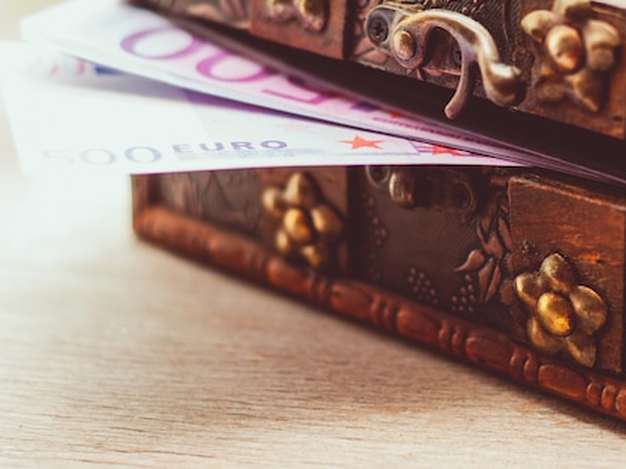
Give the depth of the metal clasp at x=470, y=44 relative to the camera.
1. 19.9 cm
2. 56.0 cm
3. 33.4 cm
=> 3
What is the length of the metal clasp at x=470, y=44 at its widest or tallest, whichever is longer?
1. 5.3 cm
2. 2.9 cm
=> 2
